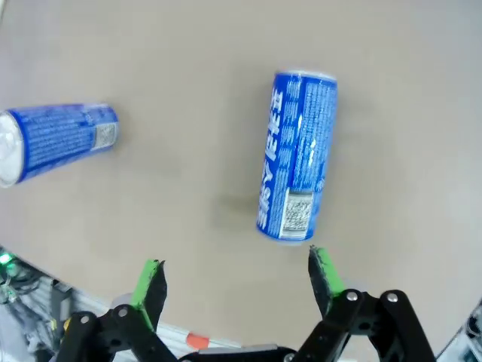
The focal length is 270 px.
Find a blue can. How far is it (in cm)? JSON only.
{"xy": [303, 96], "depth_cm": 18.3}
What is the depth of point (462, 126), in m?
0.218
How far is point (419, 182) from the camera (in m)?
0.241
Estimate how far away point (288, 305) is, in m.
0.293
